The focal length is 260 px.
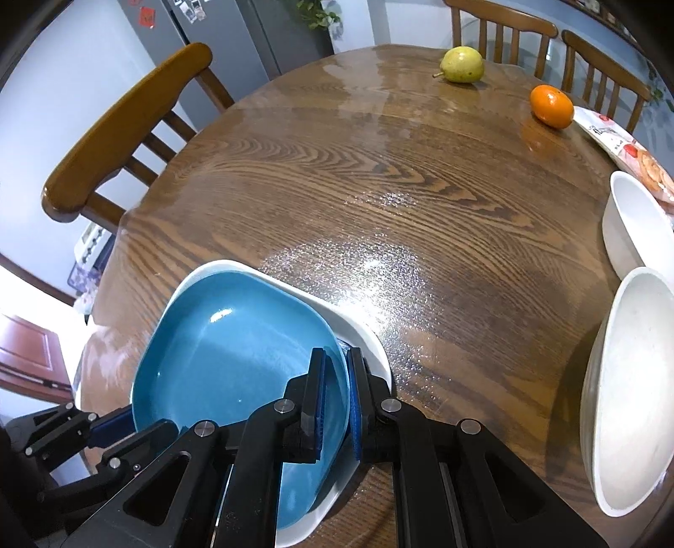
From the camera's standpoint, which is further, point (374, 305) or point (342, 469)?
point (374, 305)

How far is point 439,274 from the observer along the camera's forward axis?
15.0cm

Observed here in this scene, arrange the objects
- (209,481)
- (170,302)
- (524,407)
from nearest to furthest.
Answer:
(209,481) → (524,407) → (170,302)

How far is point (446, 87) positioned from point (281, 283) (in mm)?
322

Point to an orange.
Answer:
(551,106)

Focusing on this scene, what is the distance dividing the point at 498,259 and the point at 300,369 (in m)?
0.140

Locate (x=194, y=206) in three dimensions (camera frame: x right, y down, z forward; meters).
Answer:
(-0.141, -0.083, 0.225)

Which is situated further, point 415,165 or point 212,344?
point 415,165

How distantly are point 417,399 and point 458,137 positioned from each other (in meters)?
0.225

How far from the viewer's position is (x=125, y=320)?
19.0 centimetres

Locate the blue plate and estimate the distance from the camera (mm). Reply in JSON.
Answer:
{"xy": [236, 346], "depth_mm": 141}

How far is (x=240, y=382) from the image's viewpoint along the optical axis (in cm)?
13.4

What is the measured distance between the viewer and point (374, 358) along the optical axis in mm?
121

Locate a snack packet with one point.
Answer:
(624, 152)

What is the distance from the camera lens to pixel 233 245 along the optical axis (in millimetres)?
191

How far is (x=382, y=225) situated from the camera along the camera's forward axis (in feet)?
0.562

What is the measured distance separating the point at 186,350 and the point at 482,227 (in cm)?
21.4

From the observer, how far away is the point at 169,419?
0.125 meters

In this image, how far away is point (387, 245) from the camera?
16.4 cm

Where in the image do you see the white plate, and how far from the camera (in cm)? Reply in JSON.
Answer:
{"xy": [358, 333], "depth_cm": 12.6}

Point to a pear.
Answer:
(461, 64)

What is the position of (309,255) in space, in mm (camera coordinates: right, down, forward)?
(-17, -22, 173)
